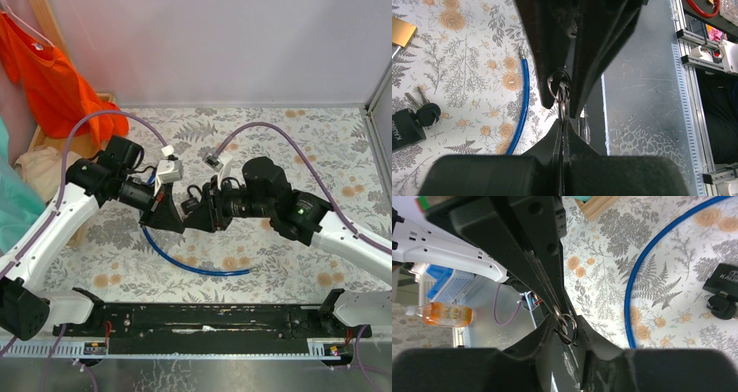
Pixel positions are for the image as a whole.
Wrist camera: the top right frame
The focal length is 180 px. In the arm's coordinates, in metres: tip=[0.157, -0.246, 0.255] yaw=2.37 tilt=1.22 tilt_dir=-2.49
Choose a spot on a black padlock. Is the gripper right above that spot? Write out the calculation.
Black padlock: pixel (404, 131)
Spot straight below the gripper: (518, 142)
Gap right in the picture ≈ -0.178 m
Gap up in the picture ≈ 0.007 m
Picture right, in the arm's axes = (cos(yaw), sin(yaw)) = (cos(2.37), sin(2.37)) = (-0.717, 0.697)
Picture up, in the arm's axes = (-sin(yaw), cos(yaw)) = (-0.697, -0.717)
Move = gap right × picture right + gap up × picture up = -0.178 × (-0.717, 0.697) + 0.007 × (-0.697, -0.717) = (0.123, -0.129) m
New position = tip + move = (0.157, -0.246) + (0.123, -0.129) = (0.280, -0.375) m
Length of the move = √(0.123² + (-0.129)²) = 0.178 m
Lined up (within 0.02 m)? 0.178 ≥ 0.02, so no
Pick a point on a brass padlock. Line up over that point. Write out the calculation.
Brass padlock: pixel (401, 32)
Spot straight below the gripper: (518, 142)
Gap right in the picture ≈ -0.222 m
Gap up in the picture ≈ 0.176 m
Picture right, in the arm's axes = (cos(yaw), sin(yaw)) = (cos(2.37), sin(2.37)) = (-0.717, 0.697)
Picture up, in the arm's axes = (-sin(yaw), cos(yaw)) = (-0.697, -0.717)
Move = gap right × picture right + gap up × picture up = -0.222 × (-0.717, 0.697) + 0.176 × (-0.697, -0.717) = (0.037, -0.281) m
New position = tip + move = (0.157, -0.246) + (0.037, -0.281) = (0.194, -0.527) m
Length of the move = √(0.037² + (-0.281)²) = 0.283 m
Lined up before moving (within 0.02 m)? 0.283 ≥ 0.02, so no
